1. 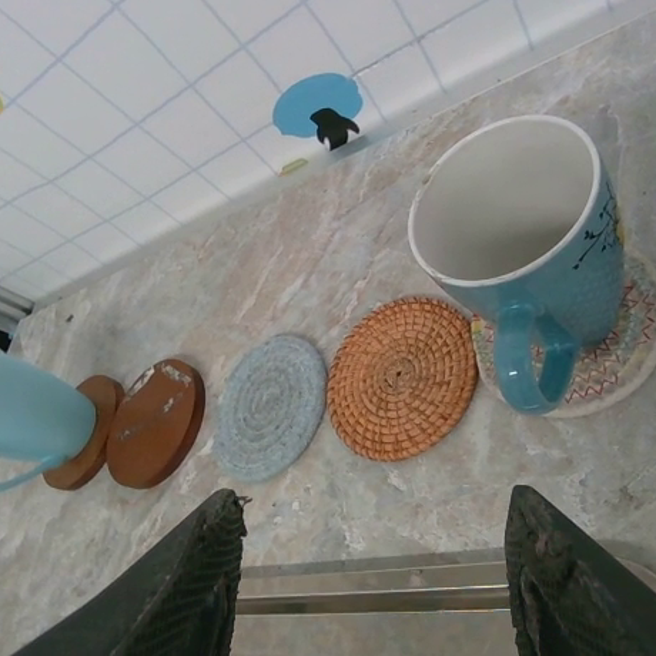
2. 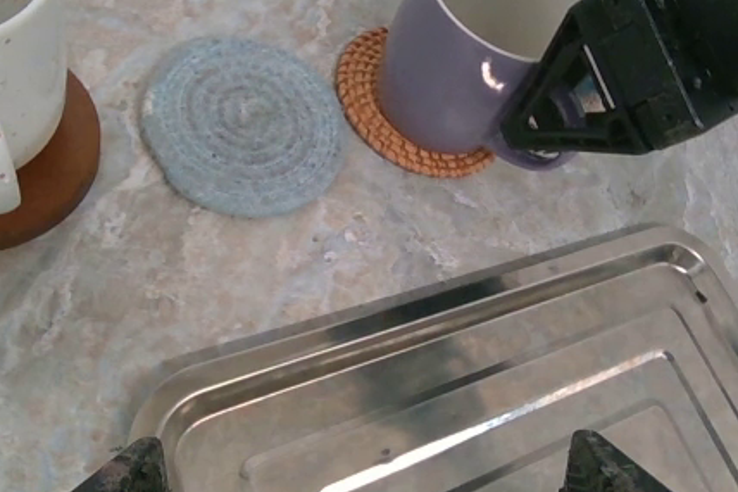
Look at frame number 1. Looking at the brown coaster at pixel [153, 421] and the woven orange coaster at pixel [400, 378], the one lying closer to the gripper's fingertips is the woven orange coaster.
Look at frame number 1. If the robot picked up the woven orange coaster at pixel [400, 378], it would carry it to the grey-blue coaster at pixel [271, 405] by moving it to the left in the frame.
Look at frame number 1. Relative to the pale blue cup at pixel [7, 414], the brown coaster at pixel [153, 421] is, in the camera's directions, 10.9 centimeters right, 0.9 centimeters down and 2.1 centimeters forward.
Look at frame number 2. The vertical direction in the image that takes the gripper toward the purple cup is up.
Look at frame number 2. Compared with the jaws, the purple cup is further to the right in the image.
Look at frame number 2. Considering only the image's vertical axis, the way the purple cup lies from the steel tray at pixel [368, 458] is up.
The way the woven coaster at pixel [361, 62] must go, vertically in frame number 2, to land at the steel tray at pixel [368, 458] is down.
